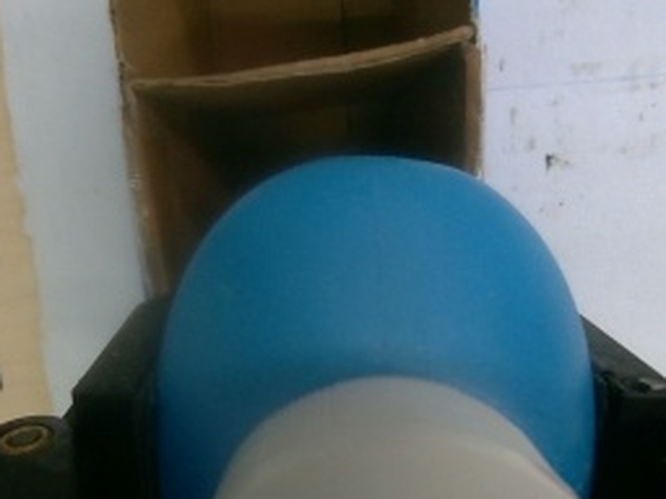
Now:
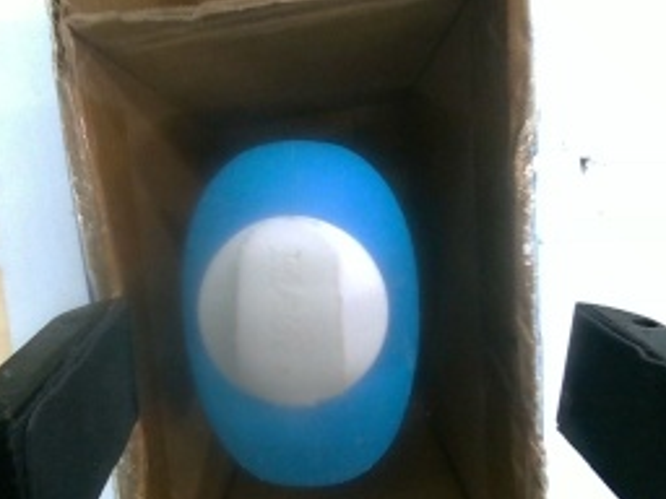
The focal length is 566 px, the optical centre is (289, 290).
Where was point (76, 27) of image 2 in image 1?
[138, 88]
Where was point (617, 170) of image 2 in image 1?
[579, 166]
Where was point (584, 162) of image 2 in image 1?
[548, 159]
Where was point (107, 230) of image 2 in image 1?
[156, 239]
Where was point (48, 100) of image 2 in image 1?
[73, 85]
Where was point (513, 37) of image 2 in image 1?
[469, 106]
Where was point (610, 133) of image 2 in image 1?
[574, 134]
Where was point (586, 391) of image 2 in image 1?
on the gripper
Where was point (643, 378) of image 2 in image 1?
on the gripper
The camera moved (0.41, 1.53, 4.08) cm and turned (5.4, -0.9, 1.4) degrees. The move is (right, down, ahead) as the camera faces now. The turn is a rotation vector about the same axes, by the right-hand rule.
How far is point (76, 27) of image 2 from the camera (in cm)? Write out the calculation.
Same point in image 1: (138, 88)
Lens distortion: small
With the camera's turn undone = (138, 88) rotated by (-5.4, 0.9, -1.4) degrees = (147, 151)
Shift in y = 151 − 27 = 124 px
Pixels from centre = 151 − 290 = -139 px
Depth = (focal length × move down − pixels from centre × move ahead) ÷ shift = (566 × 1.53 − (-139) × 4.08) ÷ 124 = (865.98 − (-567.12)) ÷ 124 = 1433.1 ÷ 124 = 11.6 cm
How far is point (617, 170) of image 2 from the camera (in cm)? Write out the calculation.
Same point in image 1: (579, 166)
Lens distortion: small
With the camera's turn undone = (579, 166) rotated by (-5.4, 0.9, -1.4) degrees = (583, 213)
Shift in y = 213 − 170 = 43 px
Pixels from centre = 213 − 290 = -77 px
Depth = (focal length × move down − pixels from centre × move ahead) ÷ shift = (566 × 1.53 − (-77) × 4.08) ÷ 43 = (865.98 − (-314.16)) ÷ 43 = 1180.14 ÷ 43 = 27.4 cm
